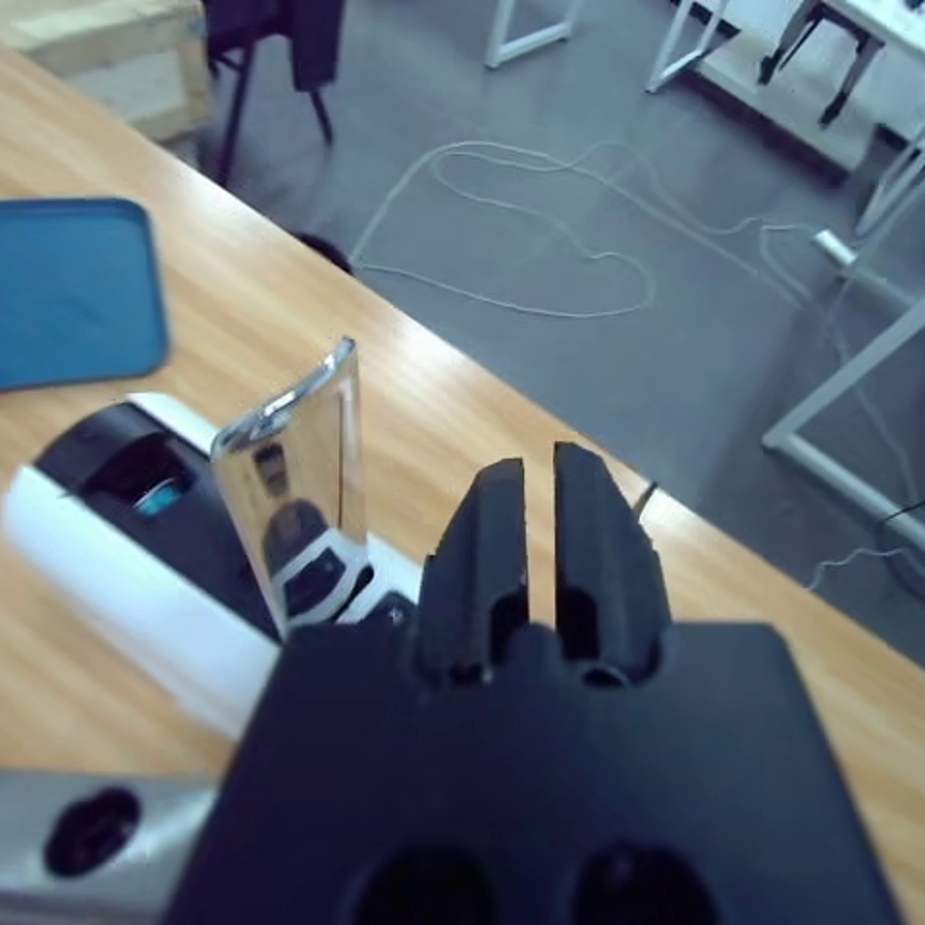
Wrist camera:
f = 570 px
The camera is 475 millimetres above the table.
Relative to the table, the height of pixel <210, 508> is 215 millimetres.
